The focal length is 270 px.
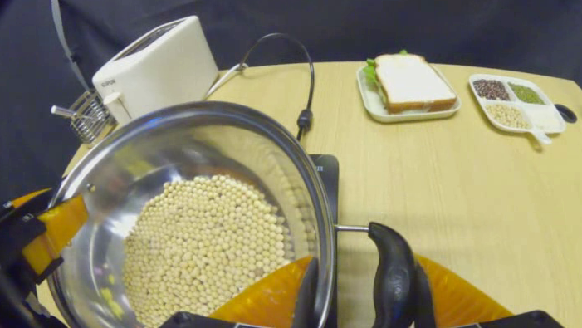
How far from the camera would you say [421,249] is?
0.757 ft

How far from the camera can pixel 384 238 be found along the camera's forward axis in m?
0.128

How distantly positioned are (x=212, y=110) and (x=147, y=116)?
0.079 m

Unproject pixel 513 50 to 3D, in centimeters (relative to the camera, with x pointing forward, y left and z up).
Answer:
(43.5, -53.3, 33.3)

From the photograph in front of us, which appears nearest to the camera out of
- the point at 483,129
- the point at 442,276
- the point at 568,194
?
the point at 442,276

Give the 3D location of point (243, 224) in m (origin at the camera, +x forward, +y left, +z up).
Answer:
(0.218, 0.042, -0.057)

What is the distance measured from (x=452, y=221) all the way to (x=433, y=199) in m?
0.037

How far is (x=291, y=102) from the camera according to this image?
1.370 feet

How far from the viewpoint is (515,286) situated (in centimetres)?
16.7

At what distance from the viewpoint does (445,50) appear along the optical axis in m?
0.494

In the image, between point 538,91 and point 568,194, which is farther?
point 538,91

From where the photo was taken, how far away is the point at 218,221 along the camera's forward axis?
226 millimetres

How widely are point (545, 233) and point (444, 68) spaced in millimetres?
387

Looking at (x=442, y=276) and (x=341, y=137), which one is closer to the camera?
(x=442, y=276)

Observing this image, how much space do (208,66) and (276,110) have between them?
0.660 feet

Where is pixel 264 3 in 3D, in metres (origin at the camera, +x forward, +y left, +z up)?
(0.479, 0.081, 0.384)

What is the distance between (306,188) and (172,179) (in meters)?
0.172

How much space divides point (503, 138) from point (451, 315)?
350 mm

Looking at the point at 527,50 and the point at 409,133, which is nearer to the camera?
the point at 409,133

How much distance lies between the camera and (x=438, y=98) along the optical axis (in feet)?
1.048

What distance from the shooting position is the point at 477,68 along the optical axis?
41.0 cm

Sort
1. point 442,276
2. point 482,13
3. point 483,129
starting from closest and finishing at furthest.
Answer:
point 442,276, point 483,129, point 482,13

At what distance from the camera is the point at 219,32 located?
54.2 cm
